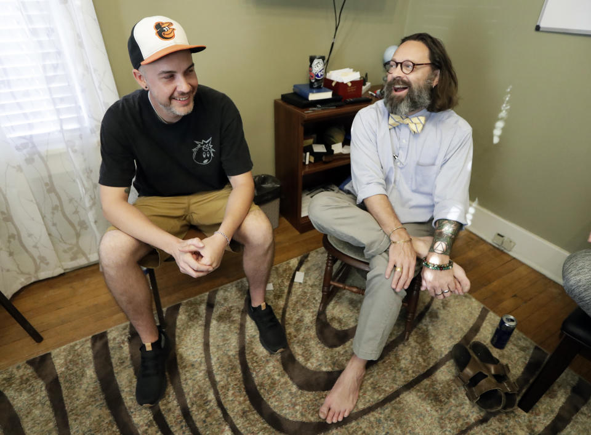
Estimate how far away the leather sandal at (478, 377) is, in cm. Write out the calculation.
Opposite edges: (454, 345), (498, 411)
True size ≈ 30.3 cm
Apparent size = √((498 − 454)² + (411 − 345)²) = 79 px
Focal length ≈ 340 px
Depth = focal length × true size ÷ apparent size = 340 × 30.3 ÷ 79 = 130.4 cm
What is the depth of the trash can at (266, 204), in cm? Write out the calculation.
Opposite edges: (273, 175), (273, 229)
True size ≈ 33.8 cm
Apparent size = 229 − 175 = 54 px
Depth = focal length × true size ÷ apparent size = 340 × 33.8 ÷ 54 = 212.8 cm
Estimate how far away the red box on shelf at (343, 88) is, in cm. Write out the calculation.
Opposite edges: (323, 85), (362, 87)
True size ≈ 23.6 cm
Apparent size = √((362 − 323)² + (87 − 85)²) = 39 px
Depth = focal length × true size ÷ apparent size = 340 × 23.6 ÷ 39 = 205.7 cm
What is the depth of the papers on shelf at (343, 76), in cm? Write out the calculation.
Opposite edges: (326, 77), (359, 72)
True size ≈ 20.8 cm
Apparent size = √((359 − 326)² + (77 − 72)²) = 33 px
Depth = focal length × true size ÷ apparent size = 340 × 20.8 ÷ 33 = 214.3 cm
